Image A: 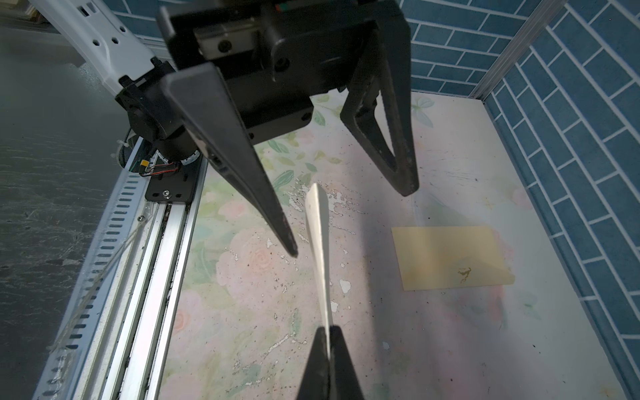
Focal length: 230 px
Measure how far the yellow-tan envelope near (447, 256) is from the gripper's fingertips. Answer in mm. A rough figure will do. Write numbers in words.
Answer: Four hundred five millimetres
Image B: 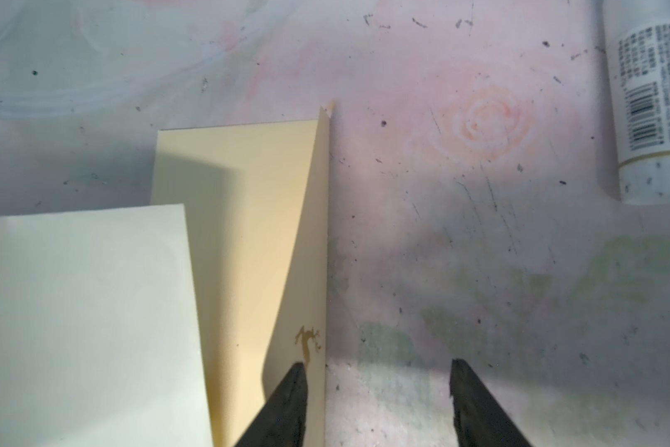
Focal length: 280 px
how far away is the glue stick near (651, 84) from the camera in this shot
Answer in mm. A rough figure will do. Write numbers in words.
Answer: One hundred twenty millimetres
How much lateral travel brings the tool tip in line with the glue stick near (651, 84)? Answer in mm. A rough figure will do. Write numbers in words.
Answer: Right one hundred nineteen millimetres
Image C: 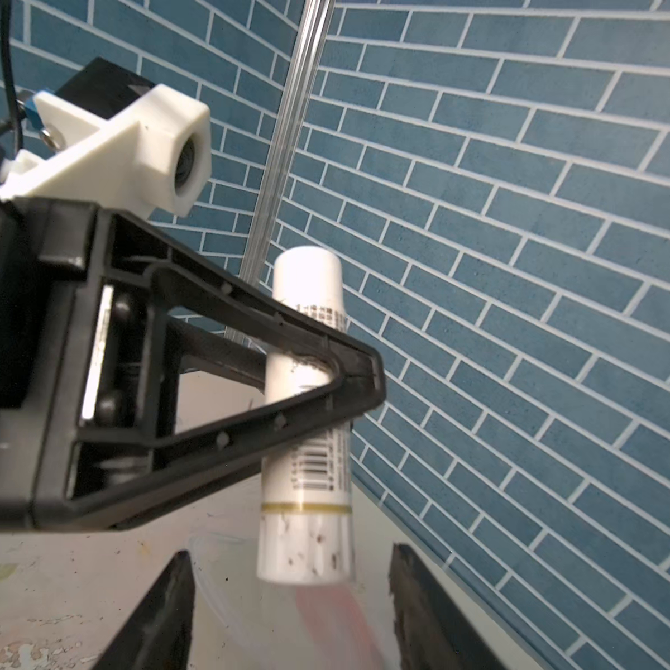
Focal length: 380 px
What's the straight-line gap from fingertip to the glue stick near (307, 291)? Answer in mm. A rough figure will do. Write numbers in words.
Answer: Seventy-one millimetres
